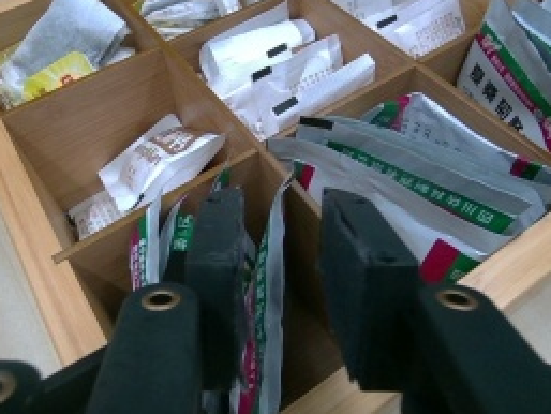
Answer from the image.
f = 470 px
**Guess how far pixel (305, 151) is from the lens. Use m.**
The camera is 0.15m from pixel (305, 151).

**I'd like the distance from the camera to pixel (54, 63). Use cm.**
19cm.

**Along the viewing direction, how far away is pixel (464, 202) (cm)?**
Looks like 14cm.

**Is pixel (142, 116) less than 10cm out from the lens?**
no

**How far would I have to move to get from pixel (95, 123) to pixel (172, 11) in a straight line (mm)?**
Around 71mm.

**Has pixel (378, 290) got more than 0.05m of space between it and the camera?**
yes

